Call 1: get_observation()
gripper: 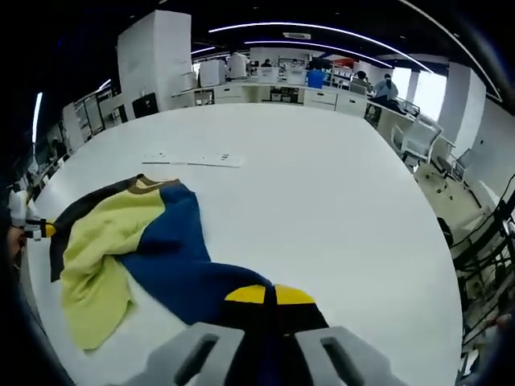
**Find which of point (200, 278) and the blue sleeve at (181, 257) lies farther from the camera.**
the blue sleeve at (181, 257)

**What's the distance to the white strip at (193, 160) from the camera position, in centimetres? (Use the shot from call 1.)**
35.2 centimetres

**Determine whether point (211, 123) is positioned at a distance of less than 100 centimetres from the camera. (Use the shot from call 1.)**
yes

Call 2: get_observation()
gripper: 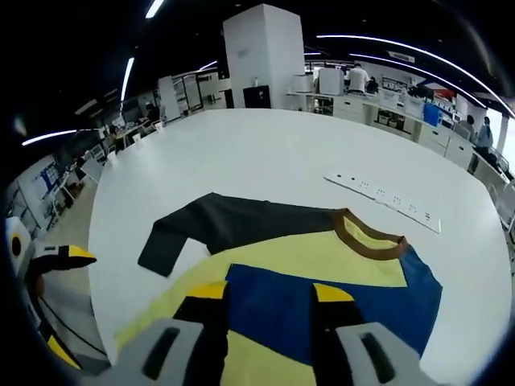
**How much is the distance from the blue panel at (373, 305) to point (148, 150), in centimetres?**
109.4 centimetres

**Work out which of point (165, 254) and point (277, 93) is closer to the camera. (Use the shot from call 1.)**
point (165, 254)

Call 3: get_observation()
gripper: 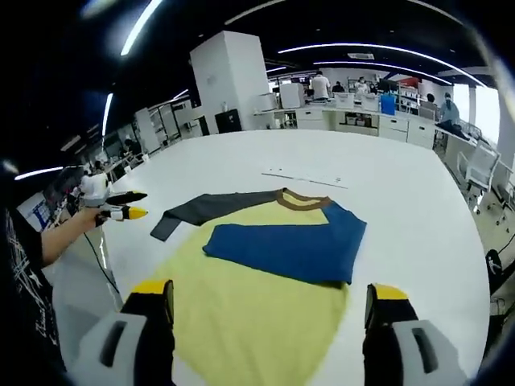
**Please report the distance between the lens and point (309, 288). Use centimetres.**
23.3 centimetres

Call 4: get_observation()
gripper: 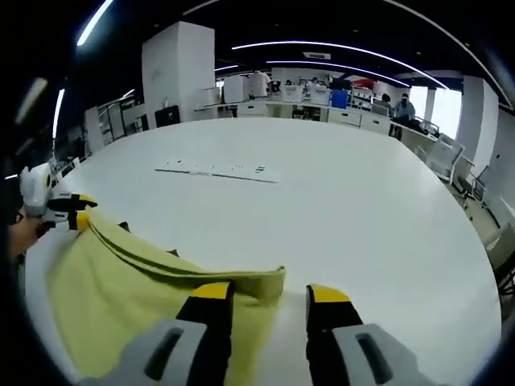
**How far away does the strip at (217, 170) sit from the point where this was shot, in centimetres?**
29.8 centimetres

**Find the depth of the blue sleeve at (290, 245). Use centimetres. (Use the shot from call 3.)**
30.6 centimetres

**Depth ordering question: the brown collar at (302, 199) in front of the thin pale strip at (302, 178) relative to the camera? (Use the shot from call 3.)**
yes

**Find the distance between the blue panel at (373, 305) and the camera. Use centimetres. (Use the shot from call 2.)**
15.0 centimetres

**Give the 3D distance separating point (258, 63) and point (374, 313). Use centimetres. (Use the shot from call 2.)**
299.0 centimetres

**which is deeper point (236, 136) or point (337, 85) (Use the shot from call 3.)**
point (337, 85)

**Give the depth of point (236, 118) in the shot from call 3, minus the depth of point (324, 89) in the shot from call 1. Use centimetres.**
92.9 centimetres

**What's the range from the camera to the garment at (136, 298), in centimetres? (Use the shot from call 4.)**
10.6 centimetres

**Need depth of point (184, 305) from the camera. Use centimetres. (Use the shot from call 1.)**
12.8 centimetres

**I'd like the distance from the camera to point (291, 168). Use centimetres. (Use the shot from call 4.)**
29.8 centimetres

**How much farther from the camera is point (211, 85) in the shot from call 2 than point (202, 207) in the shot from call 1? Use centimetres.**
449.1 centimetres

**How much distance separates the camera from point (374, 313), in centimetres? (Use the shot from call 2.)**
14.3 centimetres

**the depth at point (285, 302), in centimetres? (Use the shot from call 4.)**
11.7 centimetres

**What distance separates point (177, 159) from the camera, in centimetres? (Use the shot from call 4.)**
36.6 centimetres

